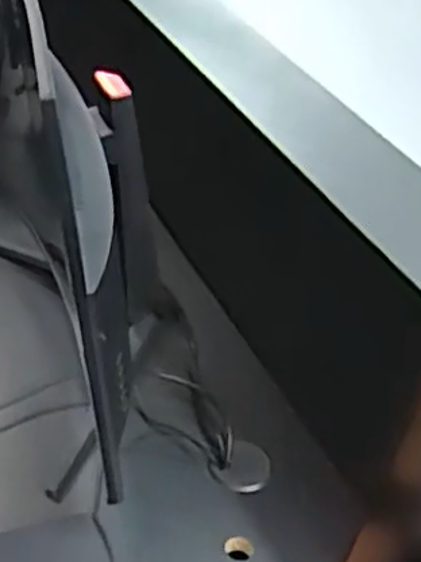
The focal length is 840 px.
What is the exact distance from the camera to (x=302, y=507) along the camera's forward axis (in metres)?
0.911

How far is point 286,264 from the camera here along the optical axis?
108.2 cm

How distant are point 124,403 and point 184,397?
0.266 metres

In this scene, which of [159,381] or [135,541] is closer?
[135,541]

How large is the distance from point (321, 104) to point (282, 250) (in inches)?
7.09

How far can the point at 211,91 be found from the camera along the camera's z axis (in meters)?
1.050

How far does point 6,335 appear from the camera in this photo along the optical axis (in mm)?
1165

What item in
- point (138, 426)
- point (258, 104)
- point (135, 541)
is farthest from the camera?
point (258, 104)

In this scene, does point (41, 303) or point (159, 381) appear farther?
point (41, 303)

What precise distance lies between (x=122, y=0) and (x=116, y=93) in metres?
0.368

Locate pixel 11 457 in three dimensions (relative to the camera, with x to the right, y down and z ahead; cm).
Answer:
(-23.2, 20.5, 95.5)

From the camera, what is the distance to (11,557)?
2.809 feet

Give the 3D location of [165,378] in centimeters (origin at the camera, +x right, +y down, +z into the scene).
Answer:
(-5.4, 11.8, 100.6)

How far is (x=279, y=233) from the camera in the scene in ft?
3.483

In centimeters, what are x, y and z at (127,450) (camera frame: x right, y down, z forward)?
(-9.5, 19.6, 95.7)

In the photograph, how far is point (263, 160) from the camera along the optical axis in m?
1.004

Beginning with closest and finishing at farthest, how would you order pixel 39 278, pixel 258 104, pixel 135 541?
1. pixel 135 541
2. pixel 258 104
3. pixel 39 278

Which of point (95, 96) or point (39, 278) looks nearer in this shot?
point (95, 96)

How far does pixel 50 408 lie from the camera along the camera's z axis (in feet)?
3.303

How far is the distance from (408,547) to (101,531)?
0.409 meters

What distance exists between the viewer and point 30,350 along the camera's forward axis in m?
1.148

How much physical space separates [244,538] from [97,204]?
0.389 metres

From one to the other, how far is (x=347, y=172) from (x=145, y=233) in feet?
0.833
